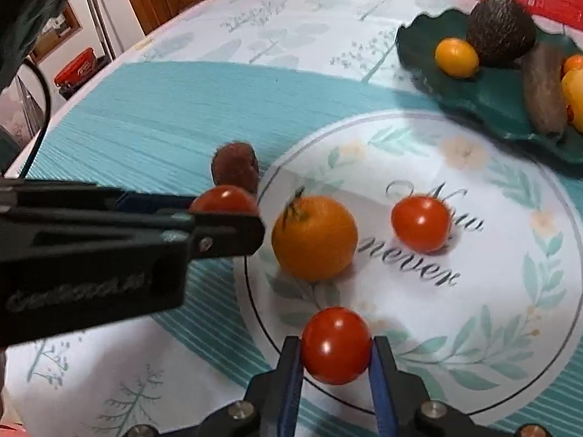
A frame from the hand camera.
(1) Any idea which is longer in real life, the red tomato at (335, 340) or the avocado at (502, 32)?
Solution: the avocado
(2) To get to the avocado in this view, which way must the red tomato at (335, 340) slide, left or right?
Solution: right
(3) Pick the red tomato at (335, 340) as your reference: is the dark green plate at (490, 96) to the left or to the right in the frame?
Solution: right
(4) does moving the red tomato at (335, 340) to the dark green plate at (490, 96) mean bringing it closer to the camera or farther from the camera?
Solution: farther
